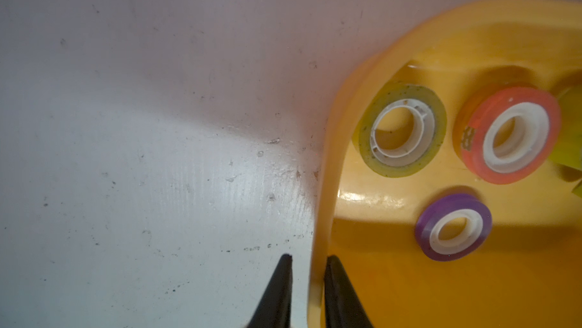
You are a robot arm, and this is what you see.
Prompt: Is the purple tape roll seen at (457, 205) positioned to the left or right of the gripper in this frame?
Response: right

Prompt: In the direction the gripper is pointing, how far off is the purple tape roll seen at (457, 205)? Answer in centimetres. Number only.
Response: 5.6

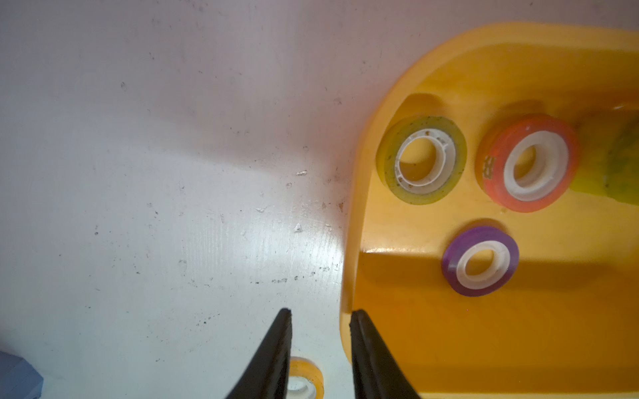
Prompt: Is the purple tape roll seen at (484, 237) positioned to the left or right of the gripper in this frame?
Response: right

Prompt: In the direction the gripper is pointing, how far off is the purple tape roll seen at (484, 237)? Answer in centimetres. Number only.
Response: 6.7

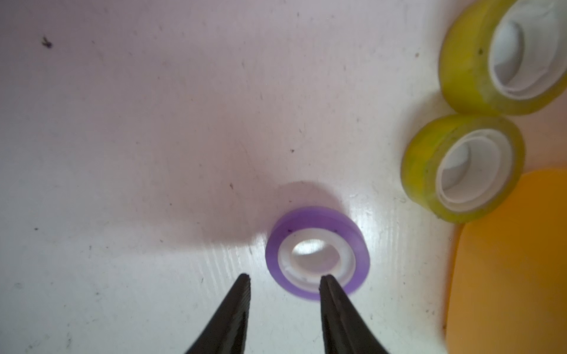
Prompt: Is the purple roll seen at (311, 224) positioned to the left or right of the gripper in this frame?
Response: right

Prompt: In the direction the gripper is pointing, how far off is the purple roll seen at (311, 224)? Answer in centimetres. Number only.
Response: 1.6

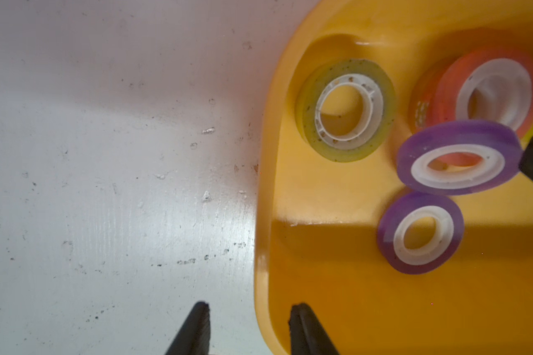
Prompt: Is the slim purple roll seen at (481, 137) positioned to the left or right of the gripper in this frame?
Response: right

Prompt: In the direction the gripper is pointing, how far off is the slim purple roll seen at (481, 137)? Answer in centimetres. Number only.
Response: 6.5

